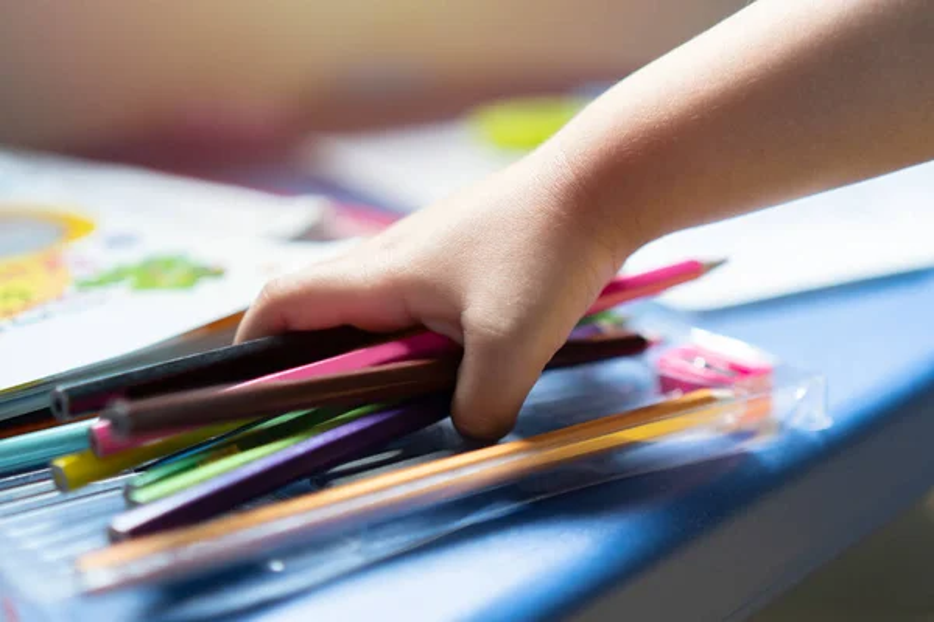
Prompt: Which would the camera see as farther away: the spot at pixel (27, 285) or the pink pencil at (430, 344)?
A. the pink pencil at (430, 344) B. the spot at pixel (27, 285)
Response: B

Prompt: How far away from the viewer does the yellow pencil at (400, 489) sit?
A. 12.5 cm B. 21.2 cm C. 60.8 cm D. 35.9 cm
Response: D

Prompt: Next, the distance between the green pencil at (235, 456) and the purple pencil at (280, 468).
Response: 1.2 cm.

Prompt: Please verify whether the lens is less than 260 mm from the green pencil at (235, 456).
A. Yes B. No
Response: B

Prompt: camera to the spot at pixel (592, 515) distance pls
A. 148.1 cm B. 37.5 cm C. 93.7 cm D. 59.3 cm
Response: B

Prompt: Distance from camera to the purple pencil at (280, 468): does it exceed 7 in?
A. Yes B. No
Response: A

